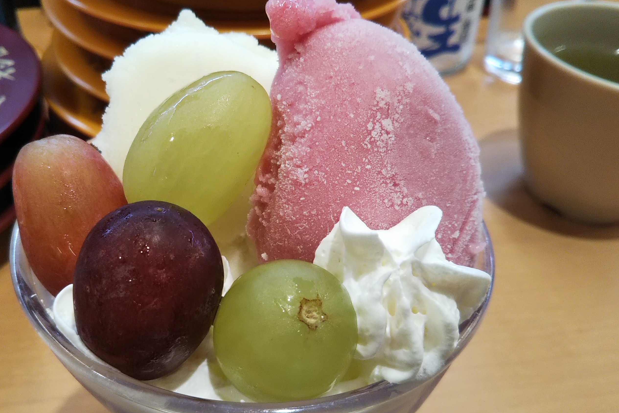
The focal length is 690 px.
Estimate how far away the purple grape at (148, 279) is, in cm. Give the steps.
Opposite edges: (148, 200), (148, 379)
True size ≈ 2.9 cm
Size in pixels = 379 - 200 = 179 px
Depth = focal length · true size / size in pixels = 690 · 2.9 / 179 = 11.2 cm
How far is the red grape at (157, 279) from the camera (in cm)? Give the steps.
Opposite edges: (148, 200), (148, 379)
True size ≈ 2.9 cm
Size in pixels = 379 - 200 = 179 px
Depth = focal length · true size / size in pixels = 690 · 2.9 / 179 = 11.2 cm
